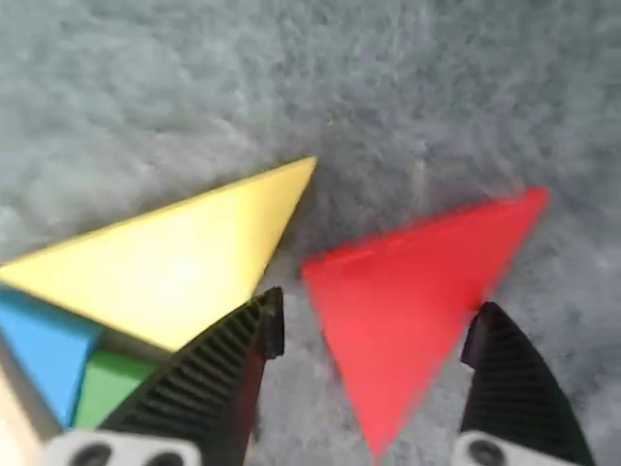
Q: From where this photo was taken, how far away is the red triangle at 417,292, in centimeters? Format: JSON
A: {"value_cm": 12.9}
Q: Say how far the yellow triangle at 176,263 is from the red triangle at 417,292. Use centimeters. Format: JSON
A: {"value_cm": 7.1}
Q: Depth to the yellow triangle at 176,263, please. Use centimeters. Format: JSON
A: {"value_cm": 13.0}
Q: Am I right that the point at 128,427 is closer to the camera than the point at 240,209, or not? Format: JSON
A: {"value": true}
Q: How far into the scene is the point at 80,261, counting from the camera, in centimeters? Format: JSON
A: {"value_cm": 13.2}
